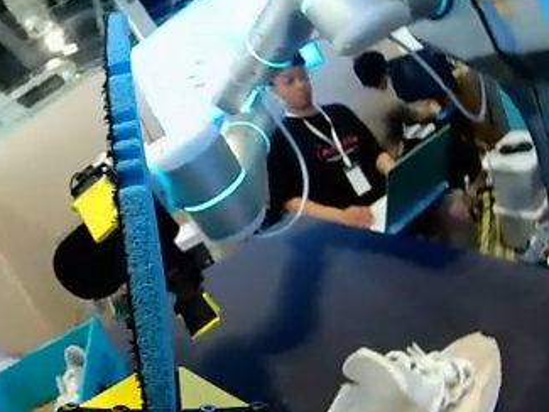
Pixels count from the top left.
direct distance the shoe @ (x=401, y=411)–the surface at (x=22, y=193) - 273 cm.
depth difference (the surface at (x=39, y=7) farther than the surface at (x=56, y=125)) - 206 cm.
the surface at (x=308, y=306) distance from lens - 66 cm.
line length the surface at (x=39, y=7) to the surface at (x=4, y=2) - 67 cm.
